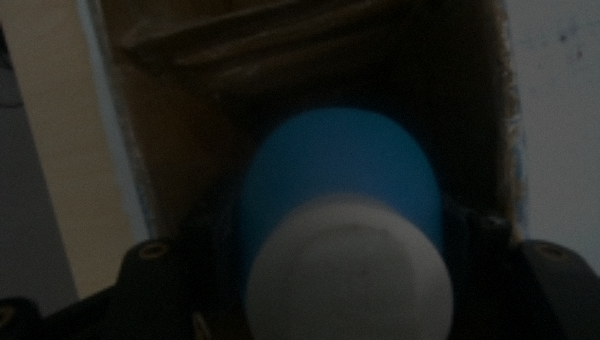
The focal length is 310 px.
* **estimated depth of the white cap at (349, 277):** 5.5 cm.
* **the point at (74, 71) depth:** 28.0 cm.
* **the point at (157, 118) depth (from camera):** 10.0 cm.
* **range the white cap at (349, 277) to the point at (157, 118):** 8.0 cm.
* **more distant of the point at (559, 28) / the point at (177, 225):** The point at (559, 28).
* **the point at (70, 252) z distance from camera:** 29.8 cm.
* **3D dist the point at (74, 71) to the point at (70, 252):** 17.3 cm.
